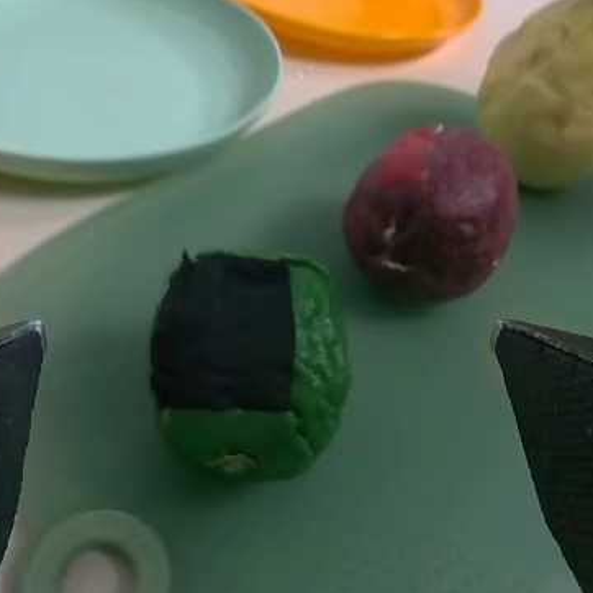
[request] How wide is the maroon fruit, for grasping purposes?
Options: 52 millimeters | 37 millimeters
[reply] 52 millimeters
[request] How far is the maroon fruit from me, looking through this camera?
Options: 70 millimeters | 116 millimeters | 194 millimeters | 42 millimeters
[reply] 194 millimeters
